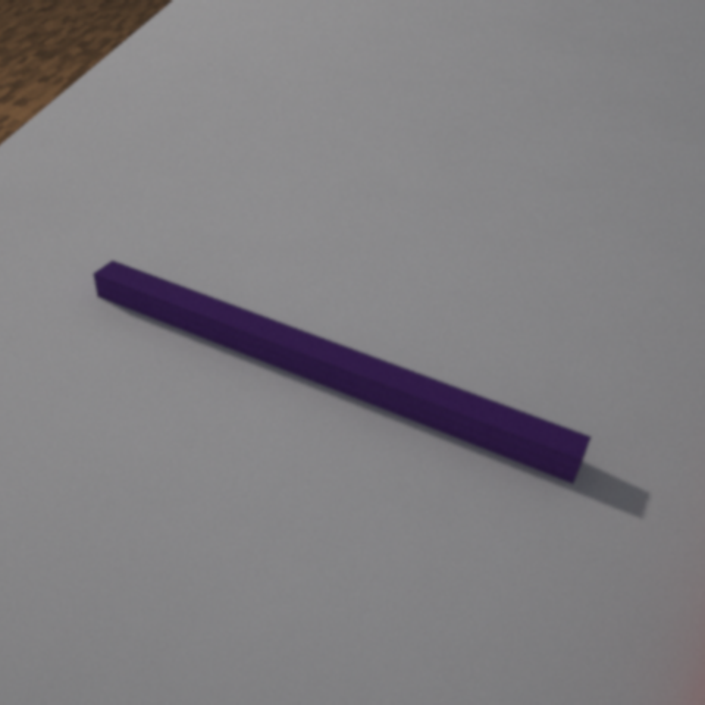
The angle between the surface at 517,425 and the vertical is 89°.
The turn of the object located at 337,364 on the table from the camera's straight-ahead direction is 65°.
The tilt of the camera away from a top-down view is 51°.
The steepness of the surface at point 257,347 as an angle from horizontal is 90°.
